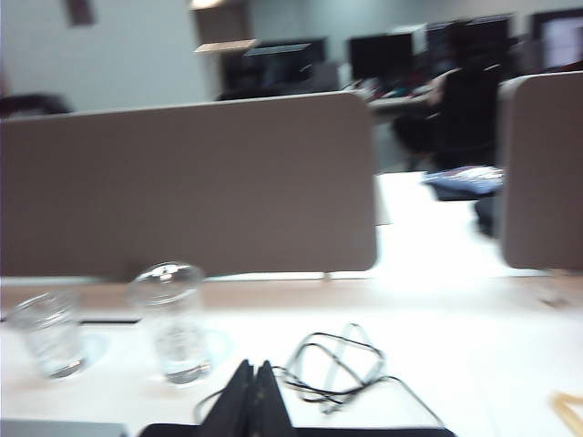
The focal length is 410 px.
> Looking at this photo, what's the depth of the surface at [202, 405] in mm?
527
> Measure the straight-line distance from the coffee cup at pixel [50, 332] to the surface at [433, 66]. Answer in mm.
3885
> What distance separates the surface at [78, 169] from the surface at [87, 28] in mm?
1729
> Estimate depth: the coffee cup at pixel [50, 332]. Answer in mm.
561
> Say the depth of the surface at [404, 200]. Answer in mm.
1162
> Need the farther of the surface at [78, 169] and the surface at [87, 28] from the camera.
surface at [87, 28]
> Depth estimate for the surface at [107, 414], please. Answer in mm.
527
> Any idea how far the surface at [404, 200] is from the surface at [202, 405] in mm?
814
